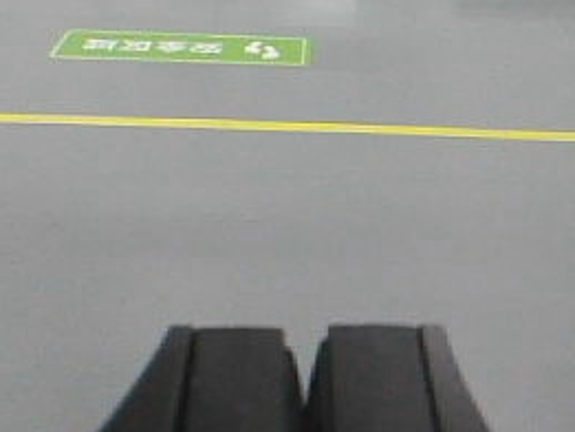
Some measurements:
Between the surface at [351, 106] and the surface at [179, 25], the greater distance from the camera belongs to the surface at [179, 25].
Between the surface at [543, 162] and the surface at [355, 69], the greater distance from the camera belongs to the surface at [355, 69].
Between the surface at [556, 142] and the surface at [536, 404], the greater distance from the camera belongs to the surface at [556, 142].
The surface at [380, 128] has a depth from the camera of 2.67 m.
The straight-line distance between the surface at [355, 69] and the surface at [351, 106] is 0.30 m.
